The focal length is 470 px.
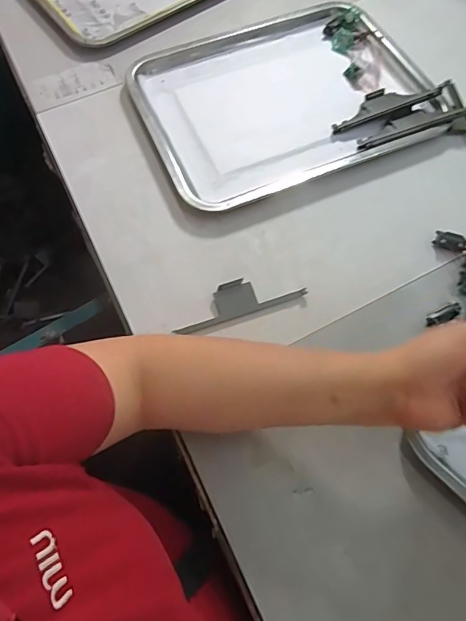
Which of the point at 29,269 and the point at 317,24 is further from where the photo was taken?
the point at 29,269

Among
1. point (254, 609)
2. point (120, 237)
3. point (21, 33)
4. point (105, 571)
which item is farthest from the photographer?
point (21, 33)

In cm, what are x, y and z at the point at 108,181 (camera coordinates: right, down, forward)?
(-14.7, -15.4, 51.7)

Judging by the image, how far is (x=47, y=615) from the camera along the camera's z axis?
0.24 metres

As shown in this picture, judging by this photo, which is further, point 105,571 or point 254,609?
point 254,609

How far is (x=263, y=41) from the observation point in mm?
602

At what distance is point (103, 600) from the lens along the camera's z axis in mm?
267

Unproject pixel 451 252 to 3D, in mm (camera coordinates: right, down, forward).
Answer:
(227, -68, 513)

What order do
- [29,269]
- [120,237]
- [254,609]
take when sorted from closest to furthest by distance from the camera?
[254,609], [120,237], [29,269]

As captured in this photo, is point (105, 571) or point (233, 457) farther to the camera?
point (233, 457)

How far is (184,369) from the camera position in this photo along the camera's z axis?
1.212 feet

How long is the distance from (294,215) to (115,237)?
19.8 cm

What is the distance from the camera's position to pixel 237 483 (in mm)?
427

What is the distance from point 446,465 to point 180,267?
0.29m

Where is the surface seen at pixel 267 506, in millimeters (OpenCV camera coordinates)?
(25, 152, 422)

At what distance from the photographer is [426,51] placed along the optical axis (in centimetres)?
62.3

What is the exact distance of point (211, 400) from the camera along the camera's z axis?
1.214 ft

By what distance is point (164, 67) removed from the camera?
57.1cm

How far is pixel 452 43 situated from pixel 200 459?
2.123 feet

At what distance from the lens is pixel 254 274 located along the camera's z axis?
1.597 feet

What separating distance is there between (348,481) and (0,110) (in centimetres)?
72.8

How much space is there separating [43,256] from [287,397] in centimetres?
57.2
